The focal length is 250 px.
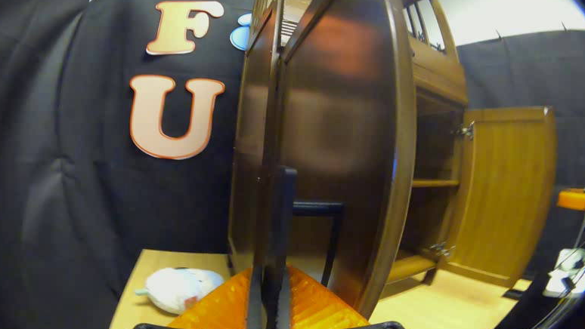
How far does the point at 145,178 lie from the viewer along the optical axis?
0.714 meters

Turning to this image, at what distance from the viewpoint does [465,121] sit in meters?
0.547

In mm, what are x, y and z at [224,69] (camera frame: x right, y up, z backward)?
(-227, 373, -752)

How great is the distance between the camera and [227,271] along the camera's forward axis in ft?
1.983

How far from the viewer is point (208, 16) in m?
0.712

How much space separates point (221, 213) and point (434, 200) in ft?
2.303

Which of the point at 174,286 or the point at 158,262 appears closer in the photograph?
the point at 174,286

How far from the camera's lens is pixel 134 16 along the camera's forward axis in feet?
1.998

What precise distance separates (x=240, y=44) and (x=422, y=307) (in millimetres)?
1102

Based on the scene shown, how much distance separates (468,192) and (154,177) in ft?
3.168

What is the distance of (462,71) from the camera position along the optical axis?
21.10 inches

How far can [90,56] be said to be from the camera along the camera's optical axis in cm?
54.6

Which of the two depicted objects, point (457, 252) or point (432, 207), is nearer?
point (457, 252)

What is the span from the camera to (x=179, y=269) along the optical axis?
17.78 inches

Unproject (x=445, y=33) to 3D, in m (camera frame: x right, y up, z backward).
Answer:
(0.544, 0.495, -0.588)

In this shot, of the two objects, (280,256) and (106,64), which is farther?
(106,64)

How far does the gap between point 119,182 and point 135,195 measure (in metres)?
0.083
